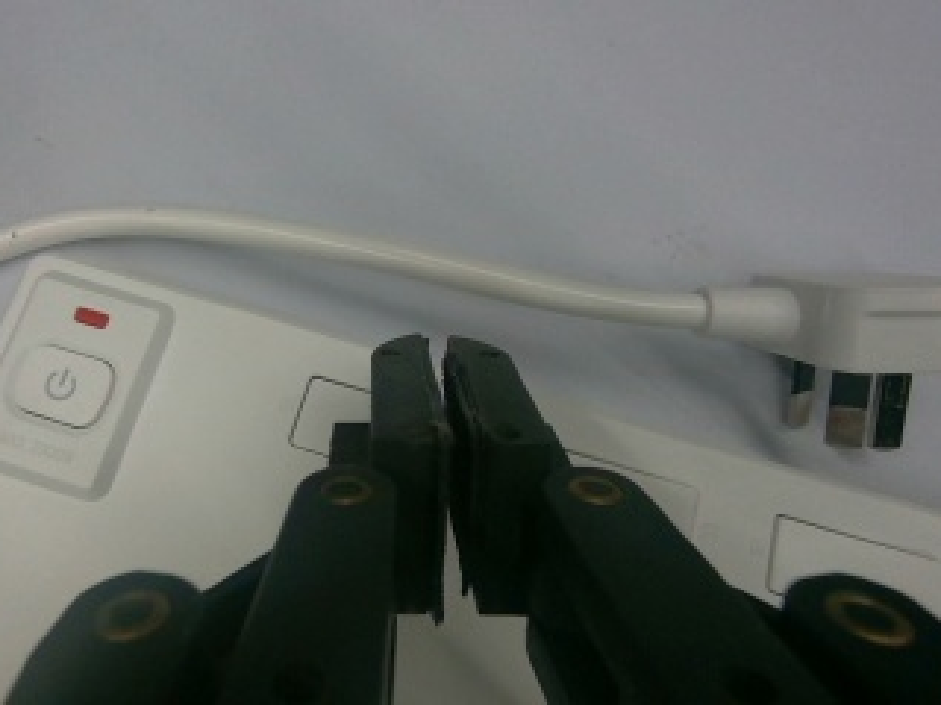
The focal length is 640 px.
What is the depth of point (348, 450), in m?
0.079
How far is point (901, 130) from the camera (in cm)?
15.9
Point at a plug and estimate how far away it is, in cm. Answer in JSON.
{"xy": [892, 327], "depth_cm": 11.3}
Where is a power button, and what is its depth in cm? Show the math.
Location: (60, 383)
Opposite edges: (51, 417), (73, 353)
Apparent size = √((73 − 51)² + (417 − 353)²) = 68 px
Real size ≈ 1.2 cm
Distance = focal length × real size / apparent size = 640 × 1.2 / 68 = 11.3 cm
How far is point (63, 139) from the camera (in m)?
0.161
